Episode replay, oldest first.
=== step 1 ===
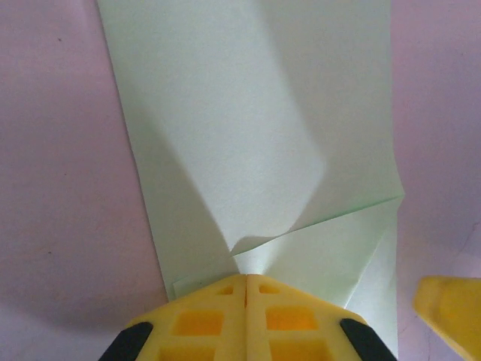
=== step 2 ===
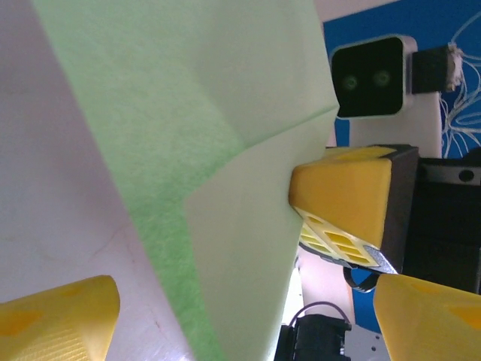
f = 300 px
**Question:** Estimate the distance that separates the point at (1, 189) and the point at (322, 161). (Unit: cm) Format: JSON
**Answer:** {"result_cm": 19.6}

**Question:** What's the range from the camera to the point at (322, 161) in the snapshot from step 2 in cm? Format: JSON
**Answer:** {"result_cm": 11.7}

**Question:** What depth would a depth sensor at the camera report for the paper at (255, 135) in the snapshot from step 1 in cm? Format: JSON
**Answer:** {"result_cm": 8.9}

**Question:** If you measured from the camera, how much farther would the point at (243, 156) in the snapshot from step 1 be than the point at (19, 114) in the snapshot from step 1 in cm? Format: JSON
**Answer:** {"result_cm": 2.7}

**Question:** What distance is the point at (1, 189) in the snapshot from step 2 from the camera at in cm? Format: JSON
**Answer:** {"result_cm": 18.4}

